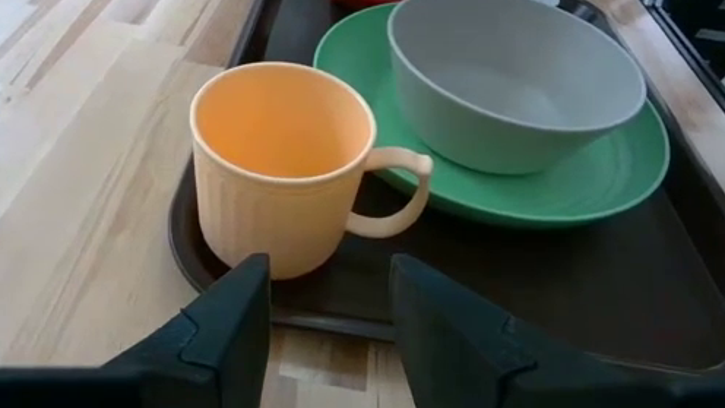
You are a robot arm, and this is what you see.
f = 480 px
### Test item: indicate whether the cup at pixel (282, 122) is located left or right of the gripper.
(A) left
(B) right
A

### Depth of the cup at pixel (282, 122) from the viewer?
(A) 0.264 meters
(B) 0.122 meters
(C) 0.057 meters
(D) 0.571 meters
A

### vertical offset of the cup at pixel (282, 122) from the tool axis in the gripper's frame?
up 0.004 meters

